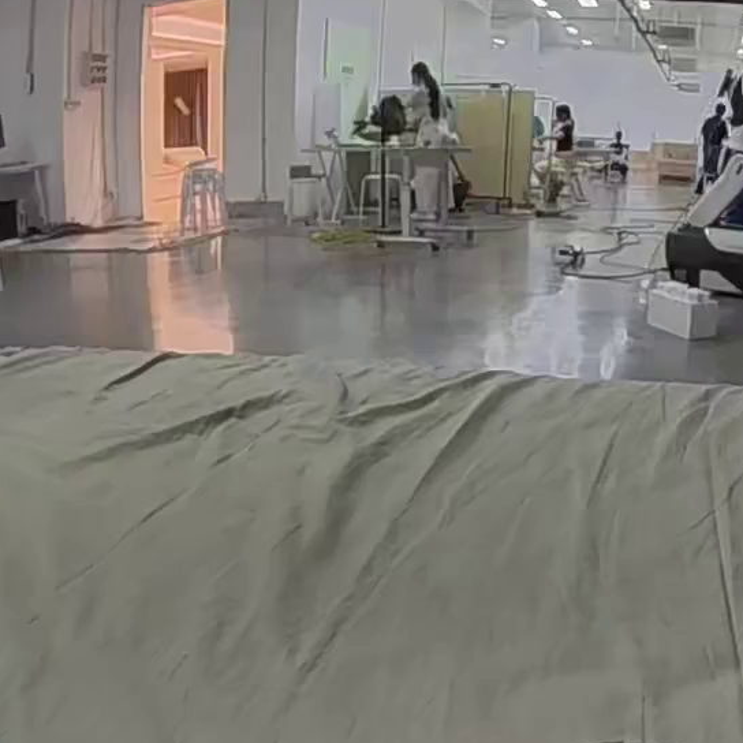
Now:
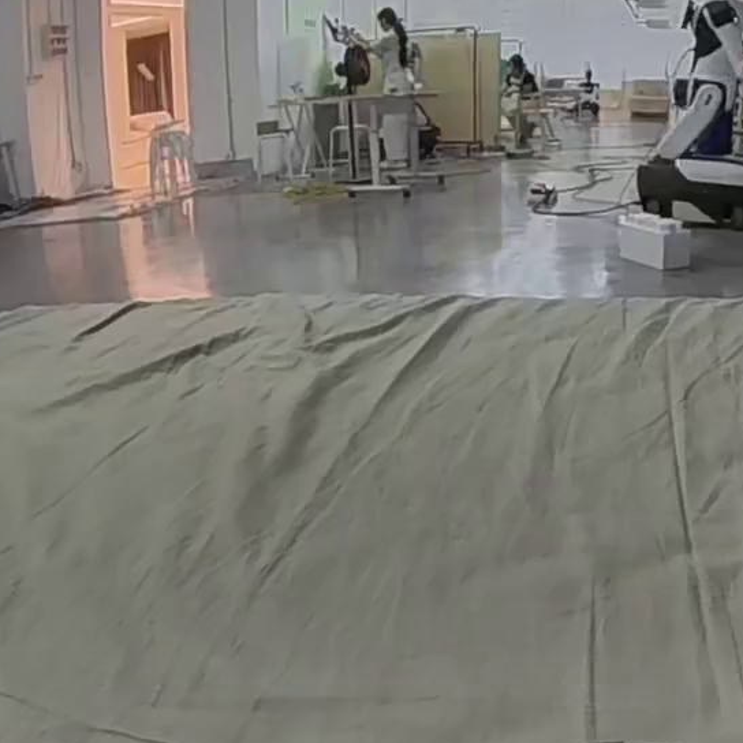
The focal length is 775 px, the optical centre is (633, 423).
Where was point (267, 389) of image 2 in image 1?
[302, 463]
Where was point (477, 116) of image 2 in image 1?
[507, 173]
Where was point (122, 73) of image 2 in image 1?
[159, 105]
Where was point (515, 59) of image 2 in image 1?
[548, 117]
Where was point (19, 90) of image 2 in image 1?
[56, 115]
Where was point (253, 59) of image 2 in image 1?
[289, 101]
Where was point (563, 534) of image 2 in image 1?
[610, 645]
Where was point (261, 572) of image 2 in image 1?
[301, 669]
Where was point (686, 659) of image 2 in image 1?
out of view
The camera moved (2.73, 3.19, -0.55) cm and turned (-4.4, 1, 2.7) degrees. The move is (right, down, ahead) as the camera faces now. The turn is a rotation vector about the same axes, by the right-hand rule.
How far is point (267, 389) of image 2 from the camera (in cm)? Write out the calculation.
Same point in image 1: (302, 463)
Lens distortion: too large to triangulate
Depth ≈ 68.6 cm
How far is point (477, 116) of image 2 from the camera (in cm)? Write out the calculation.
Same point in image 1: (507, 173)
Lens distortion: too large to triangulate
Depth ≈ 650.3 cm
